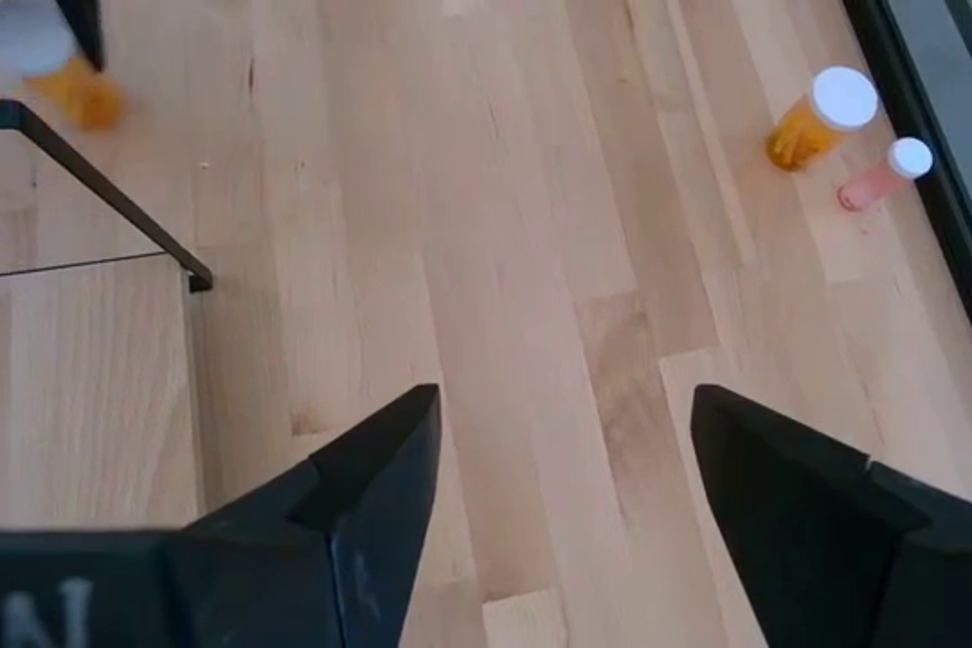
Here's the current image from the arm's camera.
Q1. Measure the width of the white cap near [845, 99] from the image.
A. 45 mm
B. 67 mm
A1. A

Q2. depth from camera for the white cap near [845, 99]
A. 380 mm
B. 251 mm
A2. A

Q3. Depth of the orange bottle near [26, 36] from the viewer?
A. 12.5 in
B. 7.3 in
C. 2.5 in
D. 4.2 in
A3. A

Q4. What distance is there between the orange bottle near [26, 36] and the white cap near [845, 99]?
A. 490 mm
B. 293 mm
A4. A

